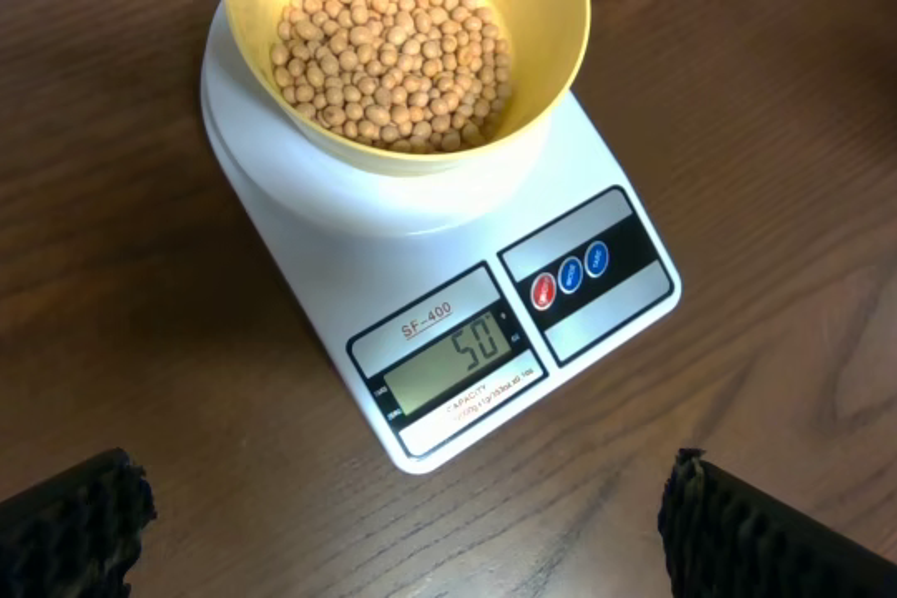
**From end to end, how long is the display?**
About 51 millimeters, I think.

**How far does the white digital scale lie from the point of view of this shot?**
Its depth is about 221 millimeters.

**Can you tell me which is farther away, the pale yellow bowl or the display?**
The display is deeper.

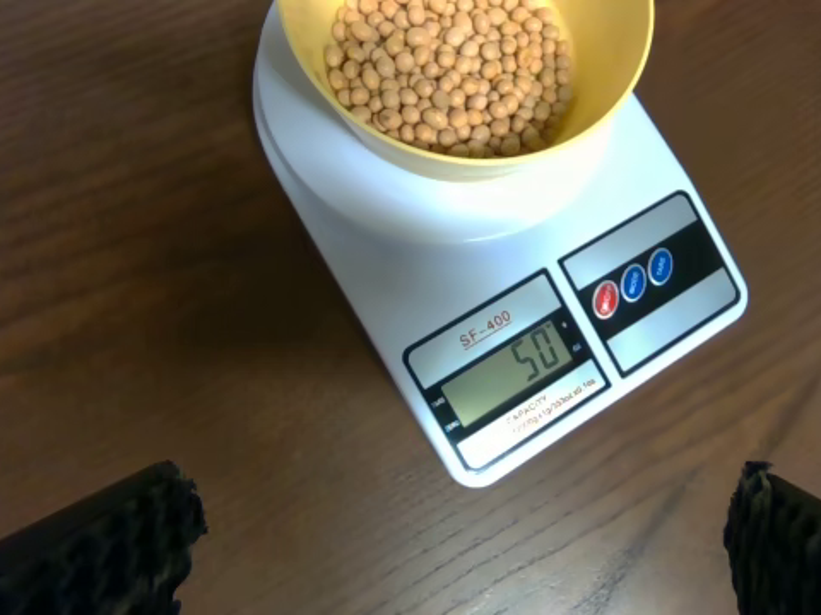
**How far does the white digital scale lie from the point of view of this shot?**
Its depth is about 221 millimeters.

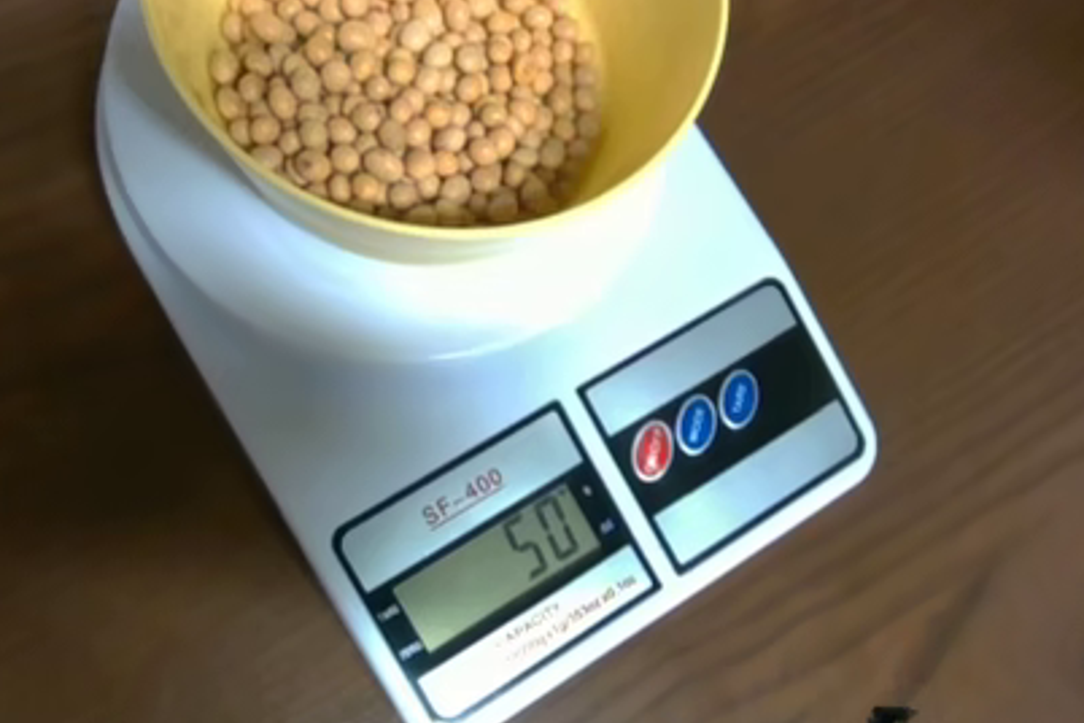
**How far does the pale yellow bowl lie from the point of view of this shot?**
Its depth is about 196 millimeters.

